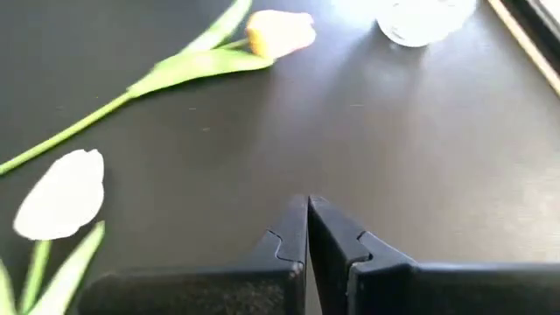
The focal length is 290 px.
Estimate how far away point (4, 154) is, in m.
0.17
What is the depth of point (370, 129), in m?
0.23
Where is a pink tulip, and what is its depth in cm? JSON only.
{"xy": [279, 32], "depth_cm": 20.5}
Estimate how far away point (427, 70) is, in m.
0.26
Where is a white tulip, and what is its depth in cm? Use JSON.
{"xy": [60, 194], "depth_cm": 14.4}
